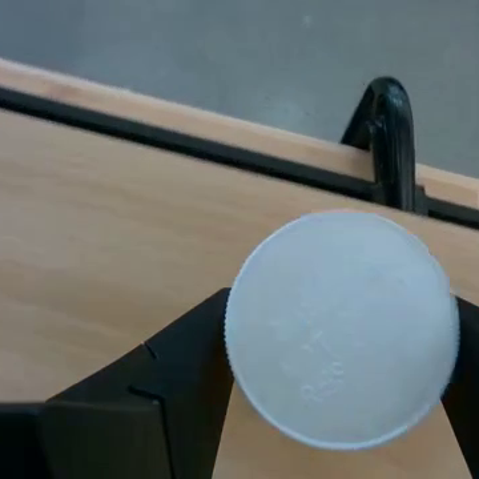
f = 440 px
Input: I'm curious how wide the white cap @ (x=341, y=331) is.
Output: About 4.6 cm across.
